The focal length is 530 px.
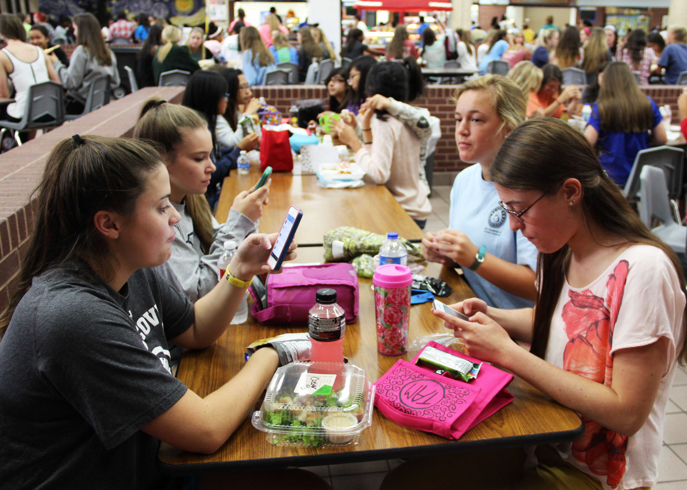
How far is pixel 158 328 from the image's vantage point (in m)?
1.44

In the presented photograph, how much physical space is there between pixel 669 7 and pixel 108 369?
20958 mm

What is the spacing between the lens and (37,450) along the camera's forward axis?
1096 millimetres

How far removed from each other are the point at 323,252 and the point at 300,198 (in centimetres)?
85

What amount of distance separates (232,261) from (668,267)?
1120 millimetres

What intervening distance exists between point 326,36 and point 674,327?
8.99 m

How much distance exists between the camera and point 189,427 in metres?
1.09

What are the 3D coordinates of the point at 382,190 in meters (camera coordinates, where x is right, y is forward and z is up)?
(0.24, 3.27, 0.34)

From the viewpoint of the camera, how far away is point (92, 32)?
6379 millimetres

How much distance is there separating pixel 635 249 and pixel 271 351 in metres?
0.93

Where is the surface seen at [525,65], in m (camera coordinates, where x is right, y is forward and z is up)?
(1.80, 5.29, 1.78)

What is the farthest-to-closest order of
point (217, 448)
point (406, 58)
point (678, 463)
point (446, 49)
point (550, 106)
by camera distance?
point (446, 49), point (550, 106), point (406, 58), point (678, 463), point (217, 448)

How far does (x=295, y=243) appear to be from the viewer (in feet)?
5.55

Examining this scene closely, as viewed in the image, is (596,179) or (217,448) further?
(596,179)

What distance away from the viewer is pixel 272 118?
4.84 meters

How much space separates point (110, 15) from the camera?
800 inches

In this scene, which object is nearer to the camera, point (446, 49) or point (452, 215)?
point (452, 215)

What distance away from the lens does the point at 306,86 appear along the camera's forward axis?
21.2ft

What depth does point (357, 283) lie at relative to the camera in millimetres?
1721

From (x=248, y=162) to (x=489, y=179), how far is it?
80.5 inches

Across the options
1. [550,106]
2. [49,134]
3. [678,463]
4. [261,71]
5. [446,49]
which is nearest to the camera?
[678,463]

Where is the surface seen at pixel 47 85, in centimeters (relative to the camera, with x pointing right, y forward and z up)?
(-304, 549, 164)

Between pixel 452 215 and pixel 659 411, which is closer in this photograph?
pixel 659 411
